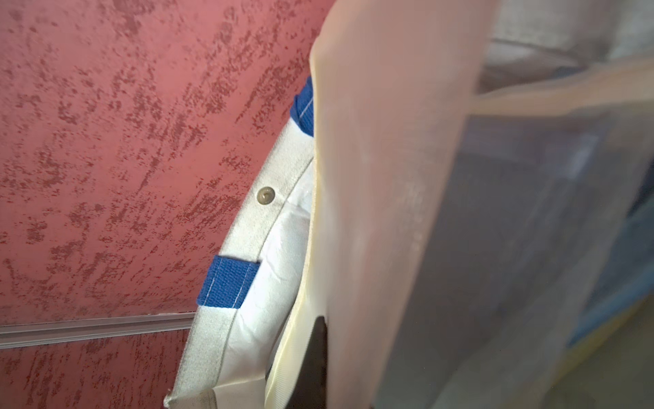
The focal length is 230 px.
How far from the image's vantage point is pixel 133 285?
0.45m

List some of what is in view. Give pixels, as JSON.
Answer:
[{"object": "pouch", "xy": [389, 177]}]

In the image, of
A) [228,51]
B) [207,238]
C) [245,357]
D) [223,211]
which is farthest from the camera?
[207,238]

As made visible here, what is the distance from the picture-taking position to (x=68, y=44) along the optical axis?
13.9 centimetres

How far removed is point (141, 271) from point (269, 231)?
374 millimetres

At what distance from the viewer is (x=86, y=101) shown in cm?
16.6

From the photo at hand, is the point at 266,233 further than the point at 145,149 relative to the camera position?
No

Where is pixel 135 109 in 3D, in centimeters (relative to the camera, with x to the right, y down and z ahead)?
(-14.7, -6.6, 18.0)

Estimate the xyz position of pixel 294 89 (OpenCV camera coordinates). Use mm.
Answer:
(-25, -90, 200)

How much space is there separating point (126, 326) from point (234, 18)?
2.508 ft

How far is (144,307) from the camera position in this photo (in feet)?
1.88

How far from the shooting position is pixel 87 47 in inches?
5.60

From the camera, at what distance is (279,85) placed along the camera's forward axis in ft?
0.64

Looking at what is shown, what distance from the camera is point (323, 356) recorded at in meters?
0.07

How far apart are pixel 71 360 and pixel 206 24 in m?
0.77

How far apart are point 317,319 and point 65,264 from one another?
0.44 m

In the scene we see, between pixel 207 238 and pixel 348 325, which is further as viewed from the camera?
pixel 207 238

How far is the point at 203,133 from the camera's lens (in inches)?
8.36
